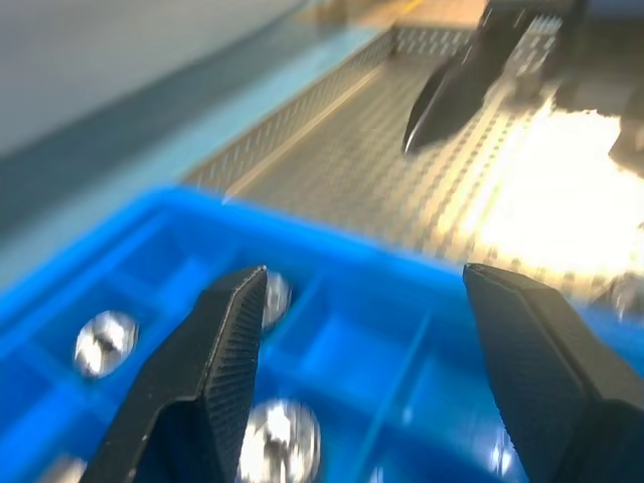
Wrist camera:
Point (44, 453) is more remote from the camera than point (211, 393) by 3.7 in.
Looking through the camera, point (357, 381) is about 7.3 in away.
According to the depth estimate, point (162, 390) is 2.4 in from the camera.
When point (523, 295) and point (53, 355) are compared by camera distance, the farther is point (53, 355).
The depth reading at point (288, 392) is 6.9 in.
